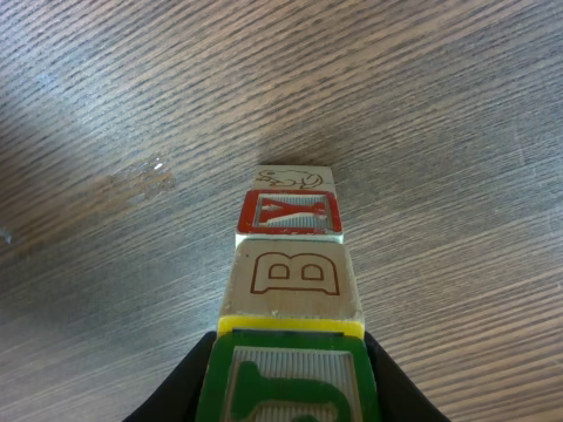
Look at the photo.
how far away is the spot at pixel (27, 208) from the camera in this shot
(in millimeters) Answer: 171 mm
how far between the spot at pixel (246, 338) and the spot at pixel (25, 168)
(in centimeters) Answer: 14.2 cm
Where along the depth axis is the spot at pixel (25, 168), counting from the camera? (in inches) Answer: 6.4 in
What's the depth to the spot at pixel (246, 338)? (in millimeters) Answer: 73 mm
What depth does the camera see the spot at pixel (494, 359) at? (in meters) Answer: 0.204 m
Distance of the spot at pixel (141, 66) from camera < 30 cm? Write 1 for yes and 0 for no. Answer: 1
